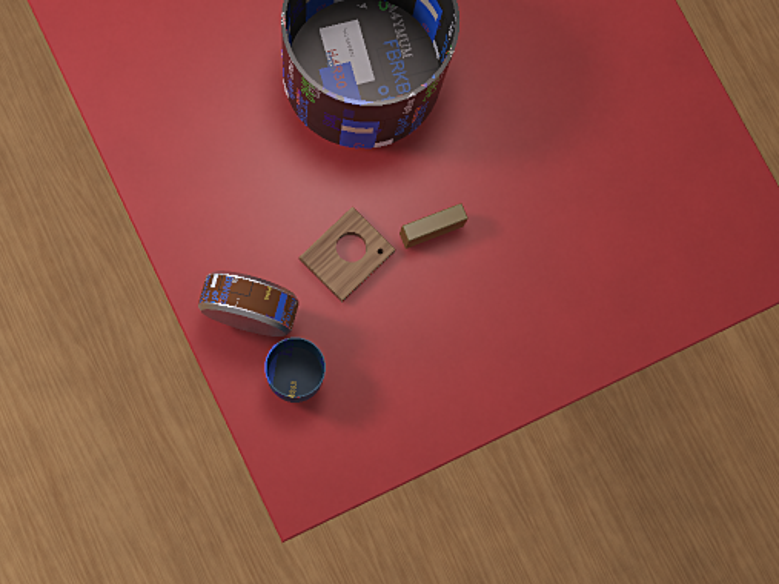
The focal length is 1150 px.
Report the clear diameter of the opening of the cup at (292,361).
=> 0.051 metres
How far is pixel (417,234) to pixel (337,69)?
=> 0.182 metres
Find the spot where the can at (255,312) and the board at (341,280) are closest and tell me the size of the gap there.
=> 0.038 metres
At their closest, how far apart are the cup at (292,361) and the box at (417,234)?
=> 0.129 metres
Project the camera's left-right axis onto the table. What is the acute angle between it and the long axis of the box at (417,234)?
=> 22 degrees
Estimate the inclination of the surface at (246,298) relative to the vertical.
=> 89 degrees
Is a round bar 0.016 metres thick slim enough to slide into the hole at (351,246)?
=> yep
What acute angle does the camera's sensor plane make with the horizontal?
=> 13 degrees
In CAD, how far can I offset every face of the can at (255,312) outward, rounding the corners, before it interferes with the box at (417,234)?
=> 0.115 metres
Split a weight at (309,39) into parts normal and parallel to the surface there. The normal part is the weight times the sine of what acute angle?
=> 90 degrees
